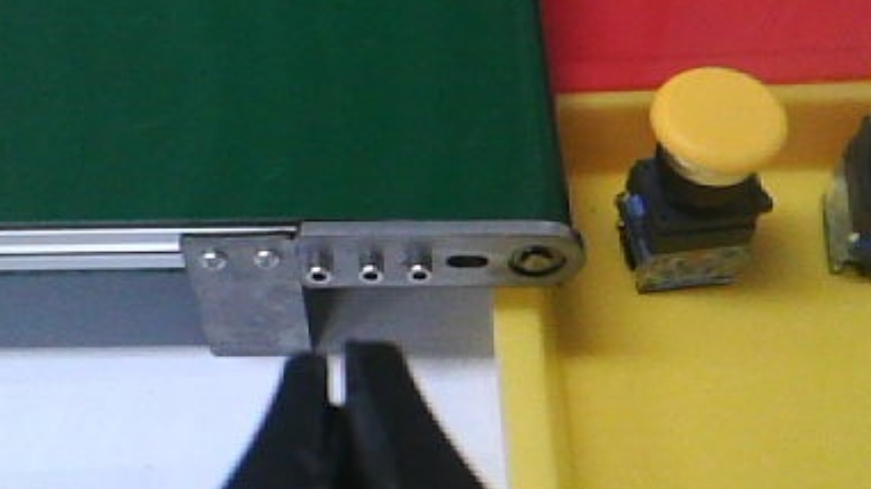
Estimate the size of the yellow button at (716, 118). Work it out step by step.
True span ≈ 3.6 cm
Edge pixels: (680, 74), (756, 167)
Apparent span = √((756 − 680)² + (167 − 74)²) = 120 px
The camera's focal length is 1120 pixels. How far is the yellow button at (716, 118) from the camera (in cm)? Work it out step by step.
Distance from the camera = focal length × true span ÷ apparent span = 1120 × 3.6 ÷ 120 = 33.6 cm
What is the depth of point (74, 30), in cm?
36.7
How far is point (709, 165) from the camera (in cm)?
31.6
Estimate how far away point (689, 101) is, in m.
0.327
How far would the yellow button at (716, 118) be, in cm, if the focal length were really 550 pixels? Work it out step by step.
Distance from the camera = focal length × true span ÷ apparent span = 550 × 3.6 ÷ 120 = 16.5 cm
